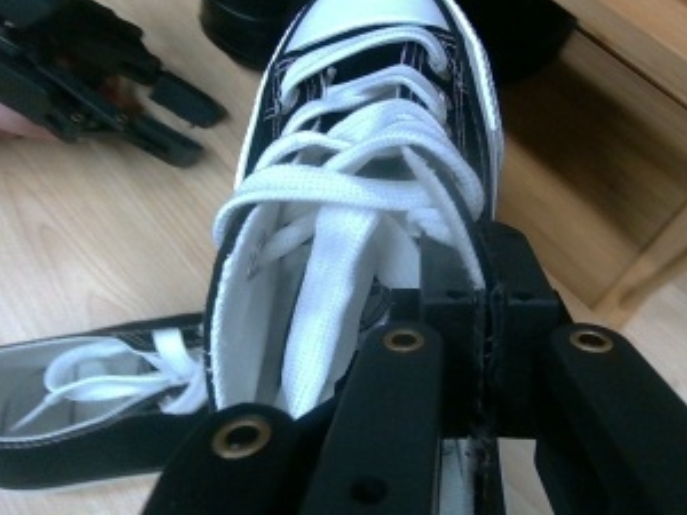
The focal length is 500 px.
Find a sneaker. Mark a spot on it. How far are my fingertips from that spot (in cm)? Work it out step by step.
Where the fingertips would meet: pixel (457, 268), depth: about 11.2 cm
Sneaker: pixel (67, 410), depth: about 21.3 cm
Forward = object depth - fingertip depth = 21.3 - 11.2 = 10.1 cm
Right of the fingertips: about -16.0 cm
Down from the fingertips: about 6.7 cm
Distance = sqrt(forward^2 + right^2 + down^2) = sqrt(10.1^2 + (-16.0)^2 + 6.7^2) = 20.1 cm
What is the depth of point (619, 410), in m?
0.06
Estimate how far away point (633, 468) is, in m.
0.05
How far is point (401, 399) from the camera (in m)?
0.06
